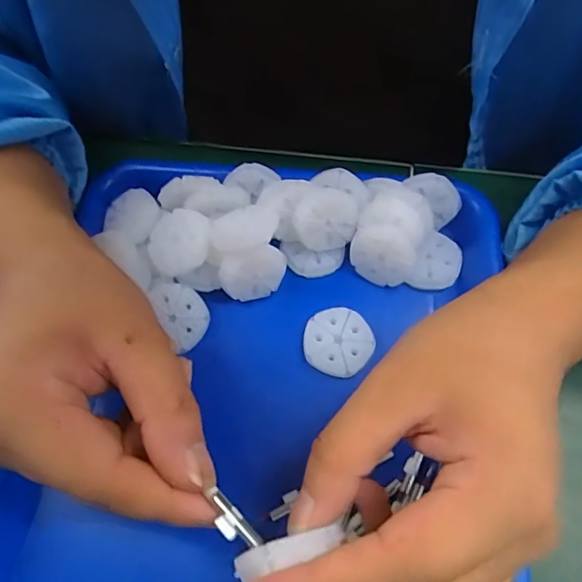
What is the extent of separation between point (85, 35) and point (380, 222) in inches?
7.97

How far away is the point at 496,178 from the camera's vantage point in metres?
0.347

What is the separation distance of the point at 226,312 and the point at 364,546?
0.185 meters

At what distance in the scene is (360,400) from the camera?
0.184 m

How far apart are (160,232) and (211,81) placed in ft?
0.507

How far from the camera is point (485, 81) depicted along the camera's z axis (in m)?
0.266

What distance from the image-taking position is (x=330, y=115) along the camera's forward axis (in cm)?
40.7

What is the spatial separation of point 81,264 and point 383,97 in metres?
0.284

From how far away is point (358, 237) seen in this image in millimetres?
294

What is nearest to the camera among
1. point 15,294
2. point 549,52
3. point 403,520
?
point 403,520

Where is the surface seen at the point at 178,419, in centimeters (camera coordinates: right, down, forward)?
(-3.9, 4.5, 18.0)

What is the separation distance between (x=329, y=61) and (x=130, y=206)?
0.658ft

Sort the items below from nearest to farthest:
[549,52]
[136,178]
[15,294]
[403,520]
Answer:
[403,520] < [15,294] < [549,52] < [136,178]

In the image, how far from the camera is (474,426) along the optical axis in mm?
166

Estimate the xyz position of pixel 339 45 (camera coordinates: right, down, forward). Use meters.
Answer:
(0.037, -0.189, 0.395)

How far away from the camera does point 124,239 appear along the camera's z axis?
299 millimetres

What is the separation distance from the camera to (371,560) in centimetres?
14.8

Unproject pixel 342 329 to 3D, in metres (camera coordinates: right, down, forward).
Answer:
(0.029, 0.022, 0.288)

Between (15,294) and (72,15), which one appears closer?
(15,294)

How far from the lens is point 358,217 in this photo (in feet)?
0.959

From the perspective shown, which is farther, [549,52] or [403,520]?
[549,52]

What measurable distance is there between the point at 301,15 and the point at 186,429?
331 millimetres

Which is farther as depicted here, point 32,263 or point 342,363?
point 342,363
